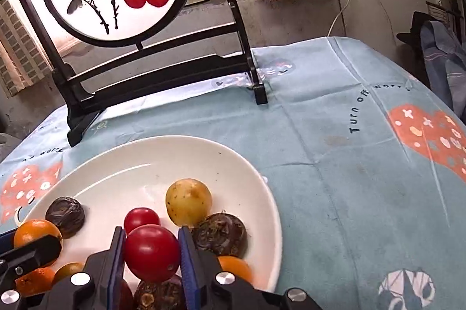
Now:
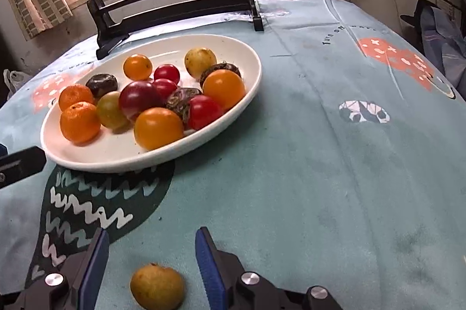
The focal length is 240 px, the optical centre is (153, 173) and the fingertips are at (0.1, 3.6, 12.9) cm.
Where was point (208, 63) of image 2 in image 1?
[199, 211]
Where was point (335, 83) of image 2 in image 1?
[375, 231]
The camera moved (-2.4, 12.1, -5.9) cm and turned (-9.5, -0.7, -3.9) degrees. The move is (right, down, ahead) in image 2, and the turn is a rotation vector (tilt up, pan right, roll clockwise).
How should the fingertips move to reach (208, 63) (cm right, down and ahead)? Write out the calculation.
In image 1: (199, 211)
Lens distortion: too large to triangulate
Depth by eye ≈ 23.5 cm
Right of the camera ≈ 5.9 cm
Down from the camera ≈ -12.0 cm
From the fingertips = (right, down, depth) - fingertips = (5.9, -12.0, 23.5) - (0.1, 3.6, 12.9) = (5.8, -15.6, 10.6) cm
Between the fingers? no
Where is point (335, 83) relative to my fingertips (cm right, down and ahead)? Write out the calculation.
In image 1: (375, 231)
Lens distortion: too large to triangulate
Depth by eye ≈ 17.3 cm
Right of the camera ≈ 17.9 cm
Down from the camera ≈ -8.8 cm
From the fingertips = (right, down, depth) - fingertips = (17.9, -8.8, 17.3) - (0.1, 3.6, 12.9) = (17.8, -12.4, 4.4) cm
Between the fingers? no
